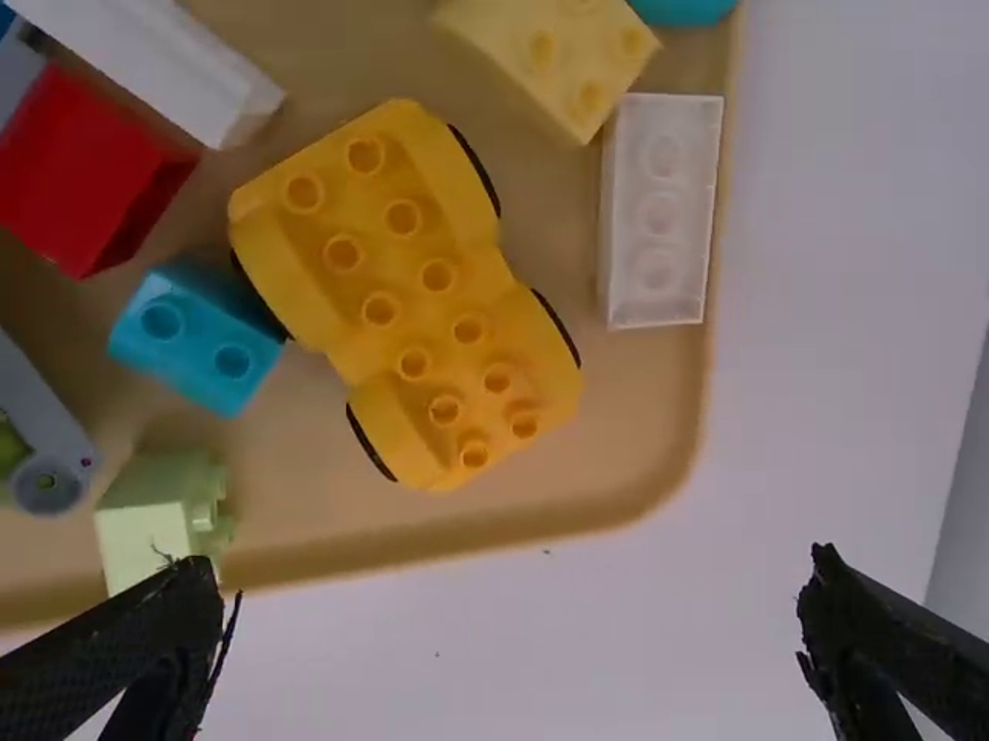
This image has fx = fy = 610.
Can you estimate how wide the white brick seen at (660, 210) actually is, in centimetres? 3.4 centimetres.
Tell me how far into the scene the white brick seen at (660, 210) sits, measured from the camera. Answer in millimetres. 173 millimetres.
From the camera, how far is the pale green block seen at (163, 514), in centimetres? 14.1 centimetres.
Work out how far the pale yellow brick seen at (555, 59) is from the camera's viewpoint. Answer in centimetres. 14.4 centimetres.
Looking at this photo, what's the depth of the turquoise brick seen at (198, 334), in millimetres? 133 millimetres.
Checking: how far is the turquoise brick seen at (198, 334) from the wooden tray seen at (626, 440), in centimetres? 13.4 centimetres.
